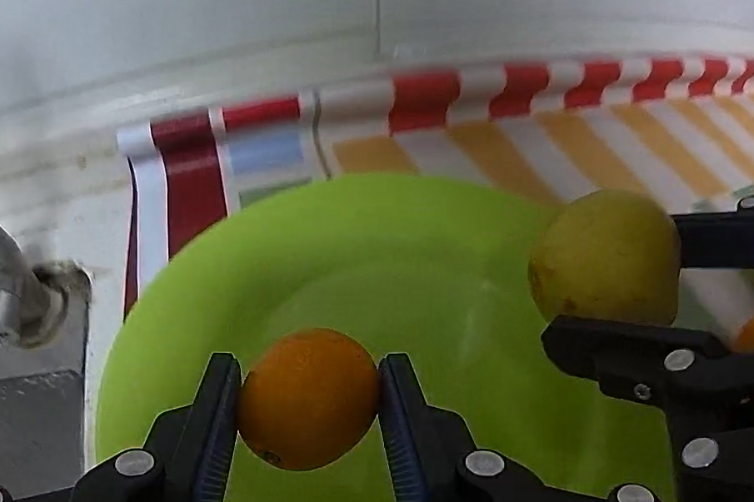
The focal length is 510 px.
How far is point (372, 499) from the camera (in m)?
0.154
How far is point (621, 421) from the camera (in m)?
0.154
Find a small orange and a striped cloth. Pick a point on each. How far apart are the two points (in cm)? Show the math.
Small orange: at (307, 406), depth ~ 10.3 cm
Striped cloth: at (696, 131), depth ~ 30.3 cm
Offset in the image plane ~ 31.9 cm
Depth offset = 30.3 - 10.3 = 20.0 cm
Distance = sqrt(offset in the image plane**2 + depth offset**2) = sqrt(31.9**2 + 20.0**2) = 37.7 cm
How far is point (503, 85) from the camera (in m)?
0.290
